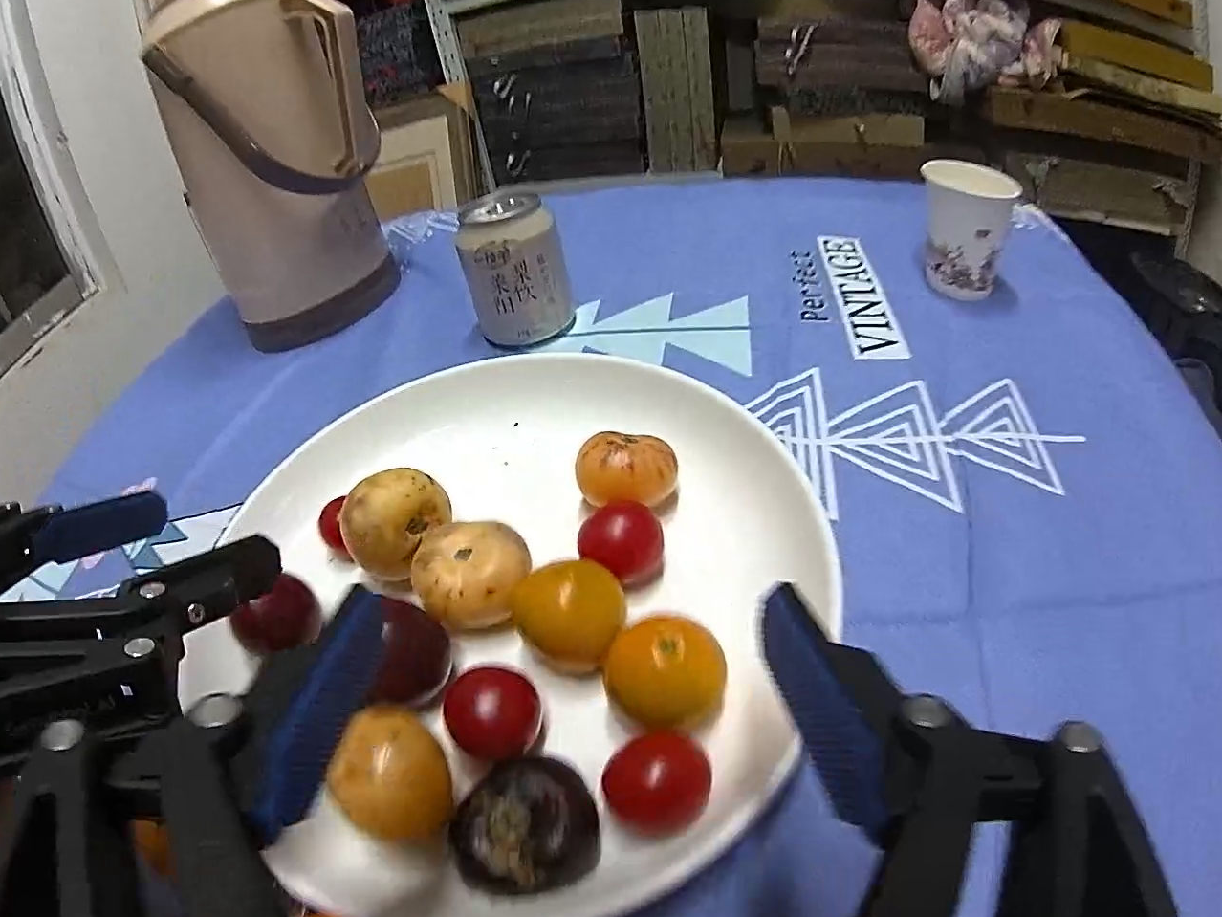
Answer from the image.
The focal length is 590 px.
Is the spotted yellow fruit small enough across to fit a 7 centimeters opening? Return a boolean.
true

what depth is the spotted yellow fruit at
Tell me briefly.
About 21.5 centimeters from the camera.

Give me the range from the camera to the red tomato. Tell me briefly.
Around 13.6 centimeters.

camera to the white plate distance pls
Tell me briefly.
Depth: 29.5 centimeters.

